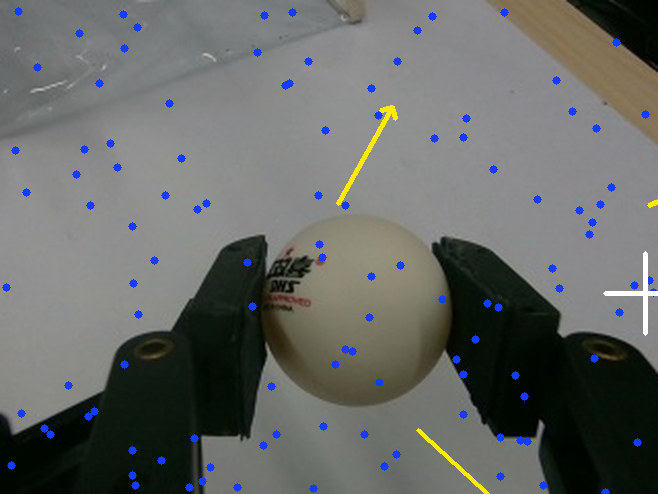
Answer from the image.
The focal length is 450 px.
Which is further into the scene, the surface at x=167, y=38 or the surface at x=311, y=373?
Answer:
That would be the surface at x=167, y=38.
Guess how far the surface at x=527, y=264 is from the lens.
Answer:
That's 0.209 m.
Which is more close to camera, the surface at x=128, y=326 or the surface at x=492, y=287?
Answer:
The nearer one is the surface at x=492, y=287.
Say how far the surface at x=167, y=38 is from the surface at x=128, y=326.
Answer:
Looks like 0.167 m.
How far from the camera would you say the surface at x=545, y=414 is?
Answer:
Approximately 0.073 m.
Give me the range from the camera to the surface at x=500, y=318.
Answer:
That's 0.072 m.
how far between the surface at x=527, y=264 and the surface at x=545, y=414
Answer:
roughly 0.148 m
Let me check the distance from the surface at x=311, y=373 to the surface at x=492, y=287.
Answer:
I'd say 0.035 m.
